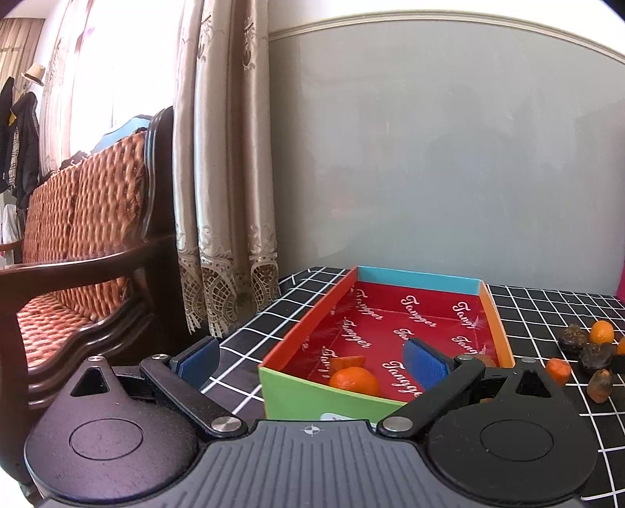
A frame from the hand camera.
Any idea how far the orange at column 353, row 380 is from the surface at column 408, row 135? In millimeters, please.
478 millimeters

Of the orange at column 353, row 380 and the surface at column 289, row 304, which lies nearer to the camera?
the orange at column 353, row 380

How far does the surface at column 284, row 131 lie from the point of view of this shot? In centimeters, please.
59.0 centimeters

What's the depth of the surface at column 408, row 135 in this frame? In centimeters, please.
49.7 centimeters

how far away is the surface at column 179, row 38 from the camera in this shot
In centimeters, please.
45.9 centimeters

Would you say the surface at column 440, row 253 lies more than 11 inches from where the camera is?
yes

